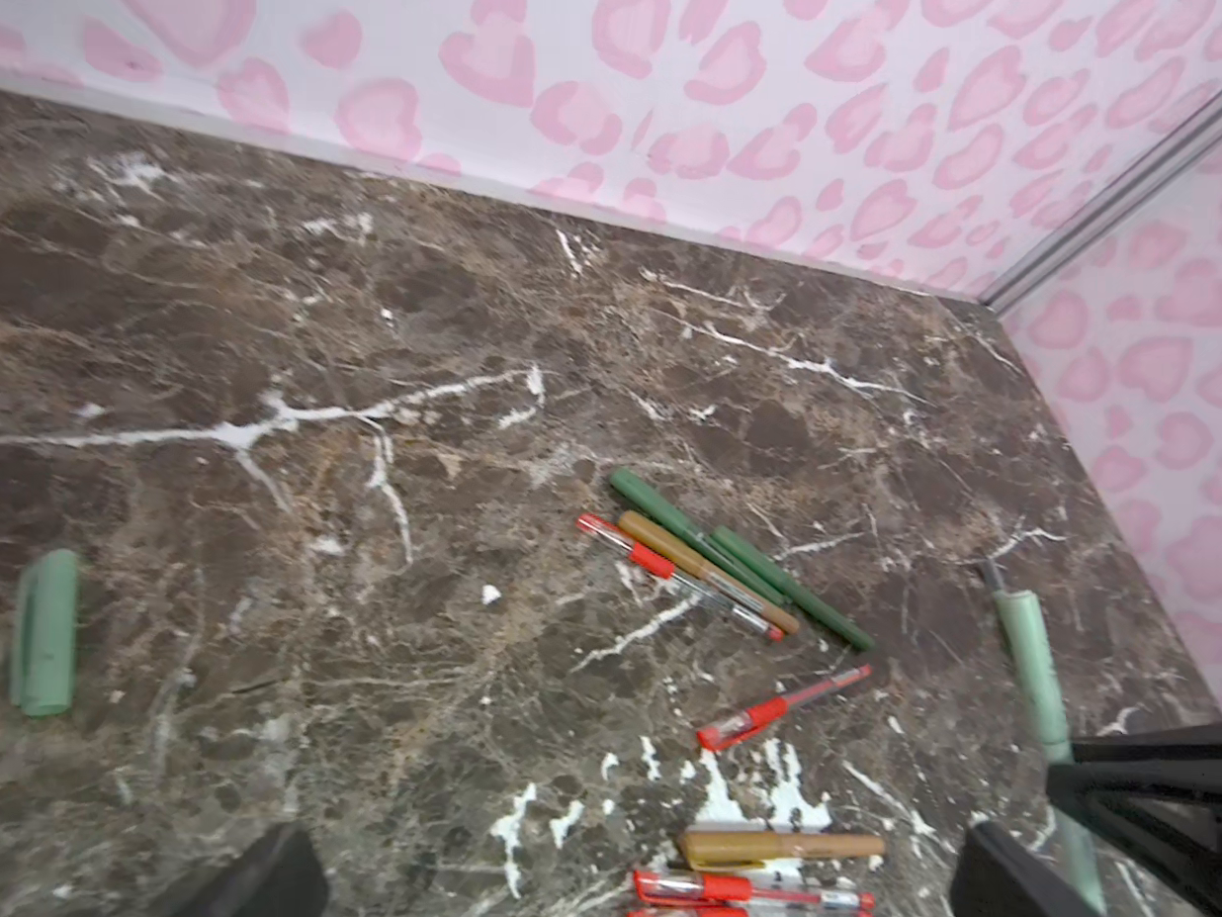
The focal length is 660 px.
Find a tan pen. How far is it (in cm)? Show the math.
Pixel: (645, 532)
Edge pixels: (622, 515), (795, 631)
Size in the image = √((795 - 622)² + (631 - 515)²) = 208 px
Actual size ≈ 13.6 cm
Depth = focal length · actual size / size in the image = 660 · 13.6 / 208 = 43.2 cm
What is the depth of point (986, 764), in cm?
47.1
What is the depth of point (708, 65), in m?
0.50
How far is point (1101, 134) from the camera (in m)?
0.69
